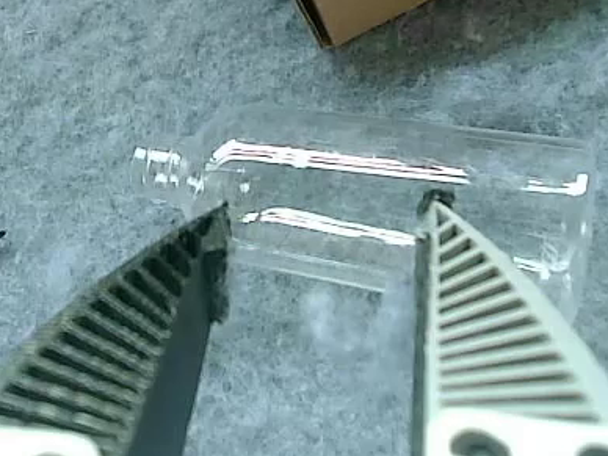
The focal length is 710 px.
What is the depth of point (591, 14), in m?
0.190
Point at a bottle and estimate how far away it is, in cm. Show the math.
Position in the image: (322, 188)
Edge pixels: (132, 165), (588, 232)
Size in pixels = √((588 - 132)² + (232 - 165)²) = 461 px
Actual size ≈ 12.8 cm
Depth = focal length · actual size / size in pixels = 710 · 12.8 / 461 = 19.7 cm
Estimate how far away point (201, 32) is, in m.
0.226
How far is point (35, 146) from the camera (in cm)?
23.2
